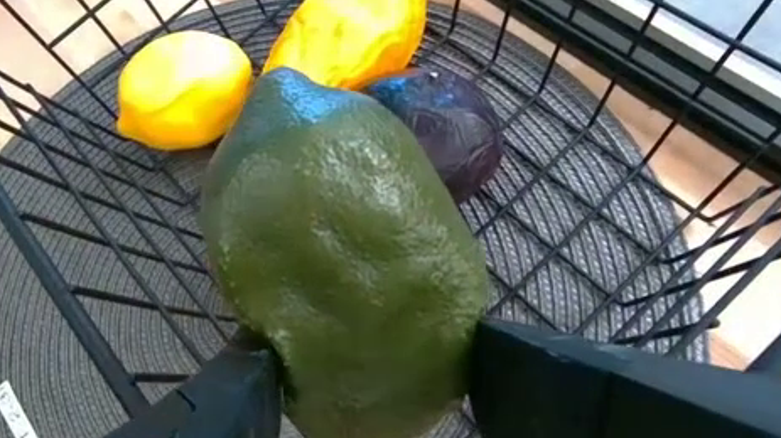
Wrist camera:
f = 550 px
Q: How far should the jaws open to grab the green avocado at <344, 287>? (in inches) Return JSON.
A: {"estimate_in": 1.7}
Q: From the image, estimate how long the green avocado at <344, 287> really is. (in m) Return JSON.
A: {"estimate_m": 0.071}
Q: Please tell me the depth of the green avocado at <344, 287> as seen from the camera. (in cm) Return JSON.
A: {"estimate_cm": 9.1}
